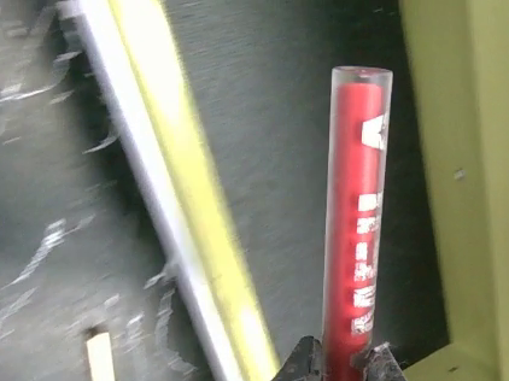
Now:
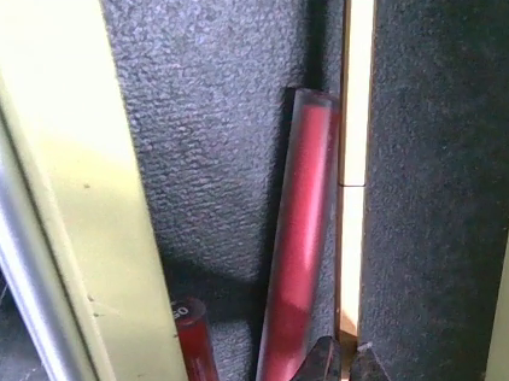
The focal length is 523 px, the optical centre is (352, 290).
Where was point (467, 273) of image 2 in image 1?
[405, 210]
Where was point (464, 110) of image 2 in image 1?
hidden
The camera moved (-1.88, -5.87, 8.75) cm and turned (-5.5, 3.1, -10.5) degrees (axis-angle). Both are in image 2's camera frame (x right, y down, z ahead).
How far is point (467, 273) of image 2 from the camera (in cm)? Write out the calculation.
Match in image 1: (405, 210)
Lens distortion: small
Without the rotation = (405, 210) rotated by (5.5, -3.1, 10.5) degrees = (396, 167)
Parallax in y = 167 − 273 = -106 px
Pixels from centre = 167 − 290 = -123 px
Depth = (focal length × move down − pixels from centre × move ahead) / parallax = (523 × (-5.87) − (-123) × 8.75) / (-106) = (-3070.01 − (-1076.25)) / (-106) = -1993.76 / (-106) = 18.8 cm
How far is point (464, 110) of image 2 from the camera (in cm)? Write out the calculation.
Match in image 1: hidden, so can't triangulate
Depth ≈ 15.4 cm
